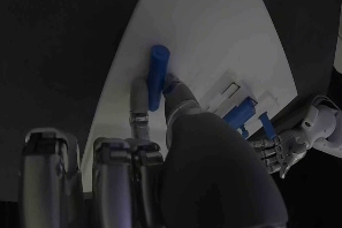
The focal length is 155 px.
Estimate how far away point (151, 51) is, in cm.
11.0
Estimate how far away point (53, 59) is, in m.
0.090
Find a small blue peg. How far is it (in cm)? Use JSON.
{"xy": [158, 61], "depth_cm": 10.8}
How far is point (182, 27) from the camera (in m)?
0.107
